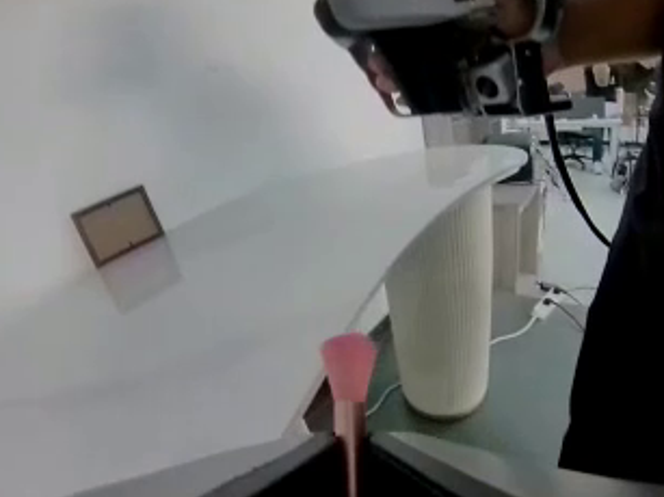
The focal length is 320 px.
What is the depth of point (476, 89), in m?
0.19
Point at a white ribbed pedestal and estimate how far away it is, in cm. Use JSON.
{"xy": [440, 281], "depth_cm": 67.6}
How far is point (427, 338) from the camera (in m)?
0.75
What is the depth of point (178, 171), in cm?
66.1
